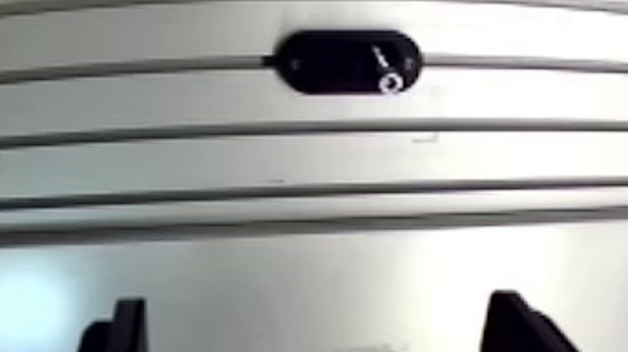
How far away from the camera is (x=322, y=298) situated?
56.3 cm

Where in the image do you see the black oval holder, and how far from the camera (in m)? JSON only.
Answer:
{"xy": [338, 62], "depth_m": 0.492}

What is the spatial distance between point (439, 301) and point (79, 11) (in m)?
0.369

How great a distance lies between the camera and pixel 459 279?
22.83 inches

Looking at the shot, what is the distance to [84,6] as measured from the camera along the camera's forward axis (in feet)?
1.527

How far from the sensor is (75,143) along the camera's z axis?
495mm

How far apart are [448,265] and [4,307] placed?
0.365 metres

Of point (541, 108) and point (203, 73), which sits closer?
point (203, 73)

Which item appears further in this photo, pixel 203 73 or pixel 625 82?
pixel 625 82

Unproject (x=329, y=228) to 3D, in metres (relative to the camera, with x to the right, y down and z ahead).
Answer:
(0.012, 0.041, 0.545)

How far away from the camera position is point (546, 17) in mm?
519

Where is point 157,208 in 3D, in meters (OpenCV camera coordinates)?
(-0.118, 0.025, 0.522)

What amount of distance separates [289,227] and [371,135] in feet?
0.310

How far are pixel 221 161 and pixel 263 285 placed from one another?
4.20 inches

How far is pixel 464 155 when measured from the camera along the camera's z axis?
548 mm

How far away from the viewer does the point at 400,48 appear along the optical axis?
1.642 ft

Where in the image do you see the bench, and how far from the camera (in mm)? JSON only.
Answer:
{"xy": [154, 247], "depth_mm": 520}

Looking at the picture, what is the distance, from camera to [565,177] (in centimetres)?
56.9

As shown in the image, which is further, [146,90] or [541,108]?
[541,108]
